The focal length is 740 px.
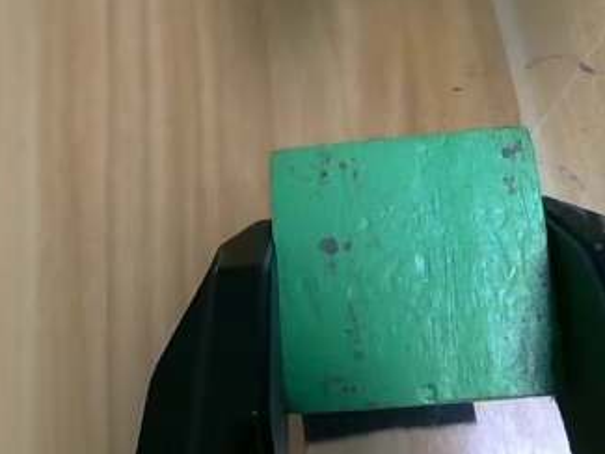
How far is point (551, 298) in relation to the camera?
112 mm

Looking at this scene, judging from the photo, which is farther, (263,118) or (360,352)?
(263,118)

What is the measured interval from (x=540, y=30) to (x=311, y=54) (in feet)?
0.253

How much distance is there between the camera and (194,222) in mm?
229

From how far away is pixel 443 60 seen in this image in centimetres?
24.2

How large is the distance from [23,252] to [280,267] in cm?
13.9

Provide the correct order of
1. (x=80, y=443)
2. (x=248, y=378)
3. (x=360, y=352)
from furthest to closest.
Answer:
(x=80, y=443) > (x=360, y=352) > (x=248, y=378)

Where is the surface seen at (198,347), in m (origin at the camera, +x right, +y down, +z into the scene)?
(-0.013, 0.015, 0.095)

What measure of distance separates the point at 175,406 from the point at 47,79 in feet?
0.617

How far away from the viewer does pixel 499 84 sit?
0.781 feet

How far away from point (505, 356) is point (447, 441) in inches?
4.36

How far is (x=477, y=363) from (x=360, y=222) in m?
0.028

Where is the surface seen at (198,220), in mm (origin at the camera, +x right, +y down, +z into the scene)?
(-32, -2, 229)

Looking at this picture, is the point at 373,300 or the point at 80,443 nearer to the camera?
the point at 373,300

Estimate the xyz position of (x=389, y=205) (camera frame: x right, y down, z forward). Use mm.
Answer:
(14, -4, 118)

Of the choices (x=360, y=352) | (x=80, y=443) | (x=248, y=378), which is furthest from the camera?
(x=80, y=443)

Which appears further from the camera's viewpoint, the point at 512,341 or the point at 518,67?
the point at 518,67

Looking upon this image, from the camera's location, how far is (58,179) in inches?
9.33

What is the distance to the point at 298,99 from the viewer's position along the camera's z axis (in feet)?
0.786

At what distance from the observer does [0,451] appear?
21.3cm

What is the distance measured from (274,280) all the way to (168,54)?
0.504 feet

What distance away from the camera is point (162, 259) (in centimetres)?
22.6

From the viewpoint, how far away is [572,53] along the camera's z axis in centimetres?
24.0
